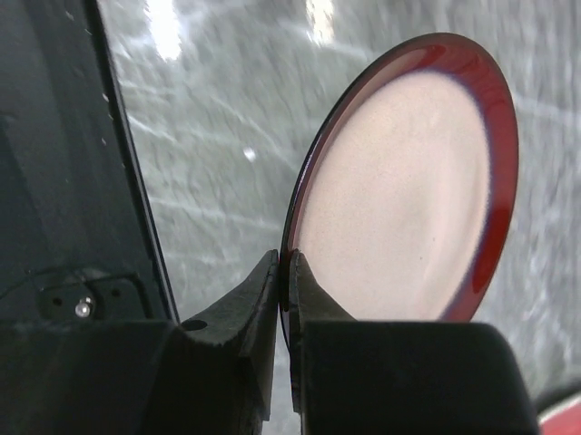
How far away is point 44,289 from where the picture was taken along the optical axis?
0.25 meters

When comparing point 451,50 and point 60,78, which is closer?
point 451,50

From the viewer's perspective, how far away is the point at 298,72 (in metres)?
0.23

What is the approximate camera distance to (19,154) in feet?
0.73

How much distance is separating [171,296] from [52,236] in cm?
8.9

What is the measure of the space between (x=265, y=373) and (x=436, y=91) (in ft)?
0.53

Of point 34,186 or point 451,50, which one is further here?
point 34,186

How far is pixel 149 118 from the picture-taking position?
0.23 m

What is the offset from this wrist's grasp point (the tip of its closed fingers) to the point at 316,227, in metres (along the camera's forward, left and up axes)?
(0.017, -0.014, 0.013)

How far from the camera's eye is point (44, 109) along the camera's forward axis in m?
0.22

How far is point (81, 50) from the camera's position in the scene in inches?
8.27

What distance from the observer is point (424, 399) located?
0.03 metres

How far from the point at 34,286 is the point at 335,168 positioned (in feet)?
0.75

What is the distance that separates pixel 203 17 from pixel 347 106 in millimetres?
124

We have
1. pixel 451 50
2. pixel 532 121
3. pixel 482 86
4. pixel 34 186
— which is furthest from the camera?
pixel 532 121

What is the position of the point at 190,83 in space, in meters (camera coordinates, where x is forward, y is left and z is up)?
(0.222, 0.067, 0.083)

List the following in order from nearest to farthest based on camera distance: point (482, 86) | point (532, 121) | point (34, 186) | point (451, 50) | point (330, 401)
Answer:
1. point (330, 401)
2. point (451, 50)
3. point (482, 86)
4. point (34, 186)
5. point (532, 121)

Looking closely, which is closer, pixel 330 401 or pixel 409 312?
pixel 330 401

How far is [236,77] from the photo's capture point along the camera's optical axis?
22.4 centimetres

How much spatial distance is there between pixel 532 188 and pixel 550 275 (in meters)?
0.08

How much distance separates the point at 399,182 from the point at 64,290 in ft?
0.78

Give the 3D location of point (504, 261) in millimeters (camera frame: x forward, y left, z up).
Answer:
(279, -163, -36)

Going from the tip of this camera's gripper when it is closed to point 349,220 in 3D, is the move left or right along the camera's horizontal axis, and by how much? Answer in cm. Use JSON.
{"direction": "right", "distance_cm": 3.2}

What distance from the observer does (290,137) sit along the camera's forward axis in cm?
23.7

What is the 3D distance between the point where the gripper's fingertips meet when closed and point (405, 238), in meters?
0.10

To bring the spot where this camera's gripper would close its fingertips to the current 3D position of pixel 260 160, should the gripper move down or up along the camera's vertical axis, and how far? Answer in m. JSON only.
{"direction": "up", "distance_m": 0.055}

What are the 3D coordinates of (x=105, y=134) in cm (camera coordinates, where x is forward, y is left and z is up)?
(22.4, 12.1, 5.1)
